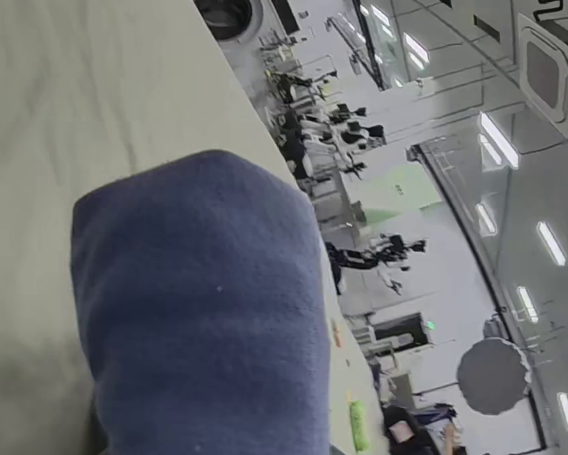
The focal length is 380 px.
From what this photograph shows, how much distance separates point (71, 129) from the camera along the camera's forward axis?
249 millimetres

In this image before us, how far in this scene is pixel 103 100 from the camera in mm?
303

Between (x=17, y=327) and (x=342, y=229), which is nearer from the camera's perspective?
(x=17, y=327)

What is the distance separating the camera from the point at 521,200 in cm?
829.7

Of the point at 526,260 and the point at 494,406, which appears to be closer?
the point at 494,406

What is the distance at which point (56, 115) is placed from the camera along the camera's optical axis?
23.5cm

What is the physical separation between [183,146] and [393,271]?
4.91 metres

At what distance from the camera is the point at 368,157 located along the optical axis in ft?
26.21

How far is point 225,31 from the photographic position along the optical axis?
205.6 cm

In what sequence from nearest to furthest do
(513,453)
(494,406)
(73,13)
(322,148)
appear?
1. (73,13)
2. (494,406)
3. (322,148)
4. (513,453)

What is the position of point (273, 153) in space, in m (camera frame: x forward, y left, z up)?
(1.131, 0.030, 0.221)

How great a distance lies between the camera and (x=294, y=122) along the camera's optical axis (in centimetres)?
596.3

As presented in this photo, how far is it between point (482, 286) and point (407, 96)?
16.543 ft

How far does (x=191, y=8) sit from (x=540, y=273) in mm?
9769

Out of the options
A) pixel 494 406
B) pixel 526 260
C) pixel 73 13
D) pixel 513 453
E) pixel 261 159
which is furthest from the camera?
pixel 526 260

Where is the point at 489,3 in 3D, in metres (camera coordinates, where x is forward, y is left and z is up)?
(6.493, -4.435, 4.673)

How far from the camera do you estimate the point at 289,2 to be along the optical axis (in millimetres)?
1911

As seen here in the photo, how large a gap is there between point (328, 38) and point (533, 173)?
578.8 cm

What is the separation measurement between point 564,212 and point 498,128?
303.1 centimetres

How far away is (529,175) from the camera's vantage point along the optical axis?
25.300ft

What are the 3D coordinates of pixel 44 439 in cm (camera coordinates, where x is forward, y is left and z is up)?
(14.6, 11.8, -10.7)

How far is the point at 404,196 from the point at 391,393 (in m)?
3.33

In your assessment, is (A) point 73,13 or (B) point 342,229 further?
(B) point 342,229
